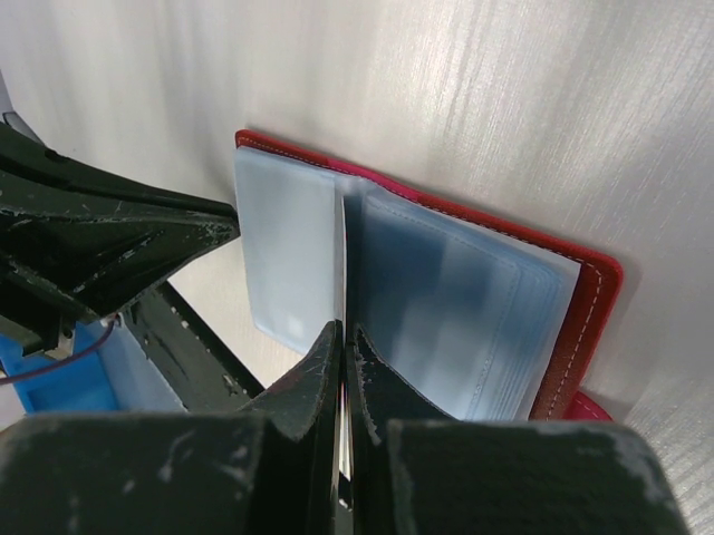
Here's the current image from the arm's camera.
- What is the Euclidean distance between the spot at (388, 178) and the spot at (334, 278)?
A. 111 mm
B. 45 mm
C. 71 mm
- B
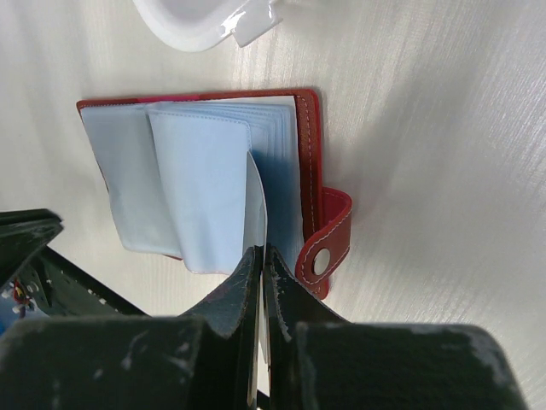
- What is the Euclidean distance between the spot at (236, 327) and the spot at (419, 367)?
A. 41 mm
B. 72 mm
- A
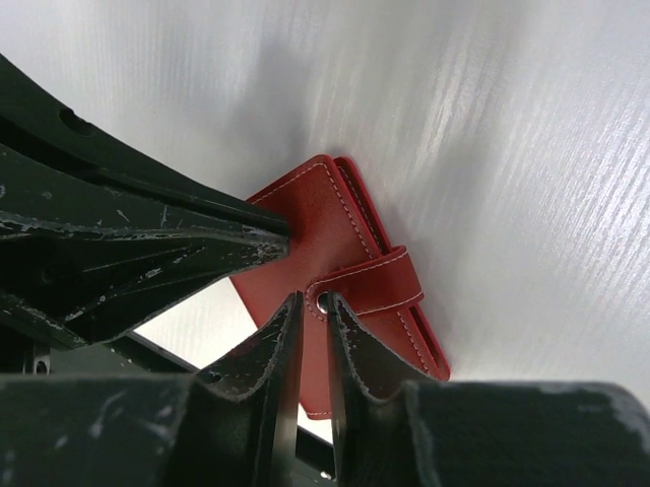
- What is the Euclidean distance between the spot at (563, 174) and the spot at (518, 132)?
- 20 mm
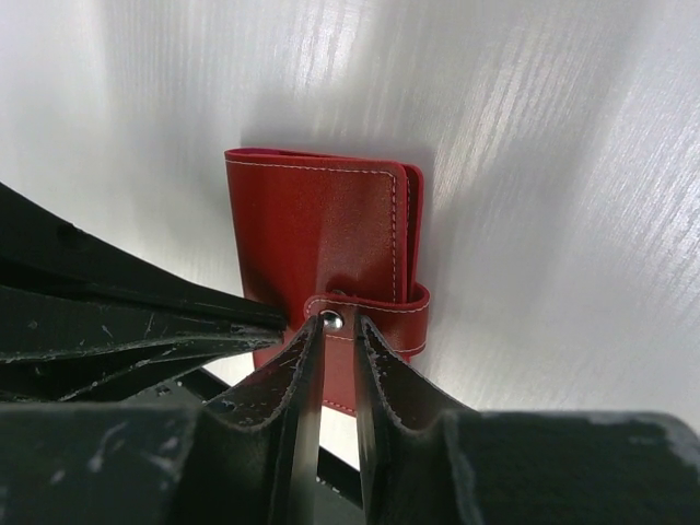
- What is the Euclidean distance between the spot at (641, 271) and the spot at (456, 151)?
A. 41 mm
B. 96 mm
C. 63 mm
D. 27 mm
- C
